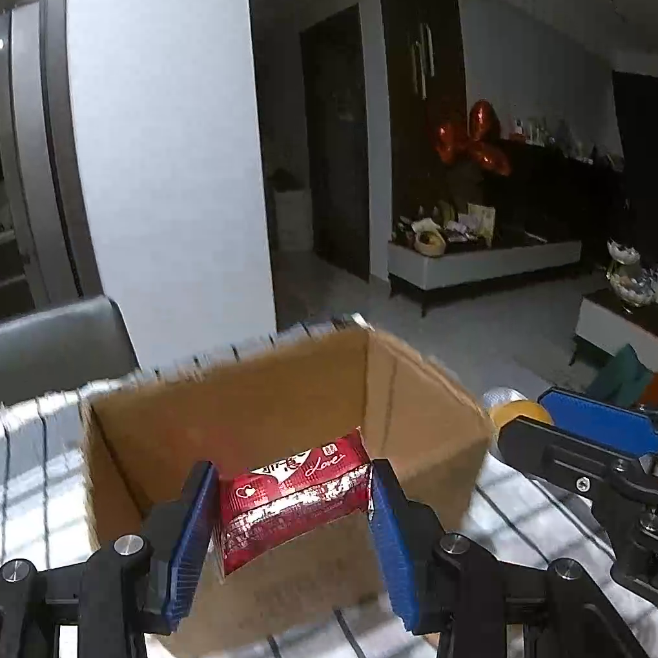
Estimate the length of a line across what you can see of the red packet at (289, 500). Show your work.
Real span ≈ 2.3 cm
Opposite edges: (276, 462), (302, 535)
Span in pixels = √((302 - 276)² + (535 - 462)²) = 77 px
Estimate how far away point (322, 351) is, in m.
0.31
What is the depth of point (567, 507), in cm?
30.4
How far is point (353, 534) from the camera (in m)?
0.19
